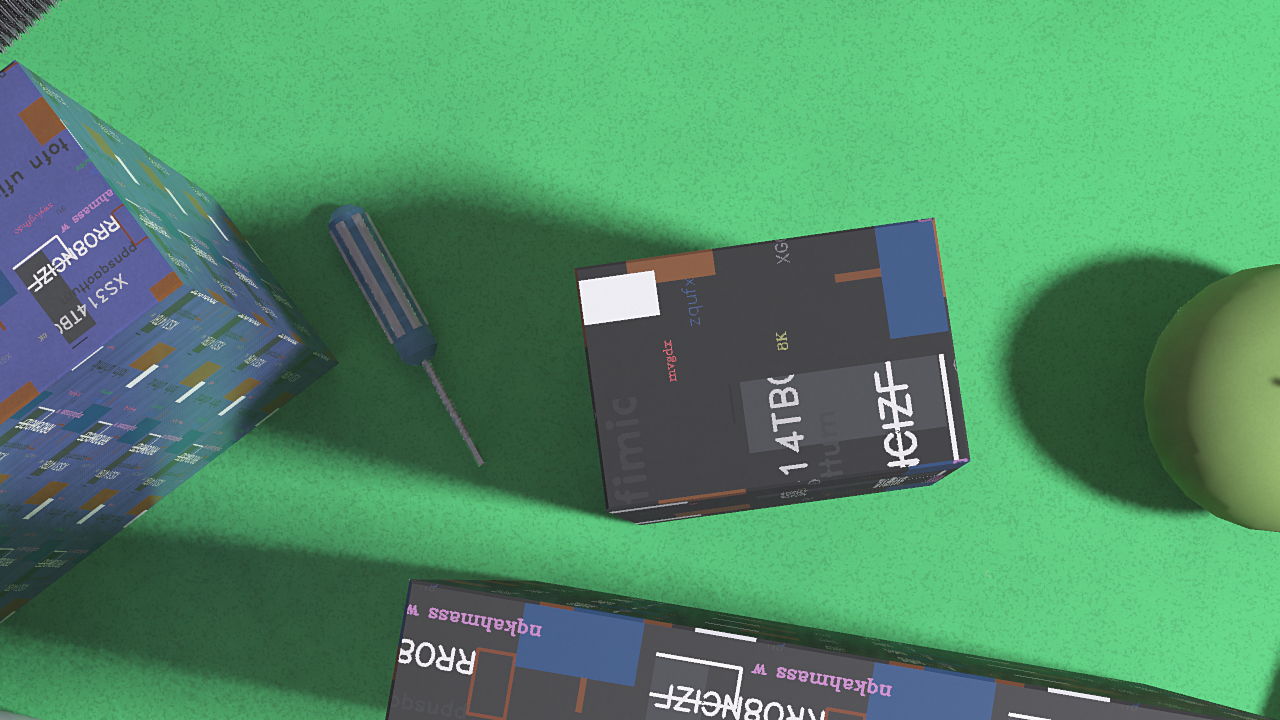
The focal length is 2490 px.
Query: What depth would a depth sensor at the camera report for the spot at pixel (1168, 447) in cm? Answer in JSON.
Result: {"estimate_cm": 75.3}
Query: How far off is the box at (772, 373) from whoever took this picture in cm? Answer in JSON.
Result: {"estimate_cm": 64.6}
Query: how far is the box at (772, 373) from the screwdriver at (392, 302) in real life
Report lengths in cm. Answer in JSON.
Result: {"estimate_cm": 19.7}
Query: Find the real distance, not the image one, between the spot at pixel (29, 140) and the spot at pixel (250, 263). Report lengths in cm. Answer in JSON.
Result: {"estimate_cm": 17.9}
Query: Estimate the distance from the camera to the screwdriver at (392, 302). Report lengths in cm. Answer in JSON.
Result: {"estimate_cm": 80.5}
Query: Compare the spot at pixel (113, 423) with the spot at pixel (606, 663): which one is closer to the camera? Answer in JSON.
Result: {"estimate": "spot at pixel (606, 663)"}
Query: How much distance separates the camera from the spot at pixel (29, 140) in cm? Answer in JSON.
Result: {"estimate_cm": 60.5}
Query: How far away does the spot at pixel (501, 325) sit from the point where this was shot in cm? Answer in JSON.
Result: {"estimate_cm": 81.6}
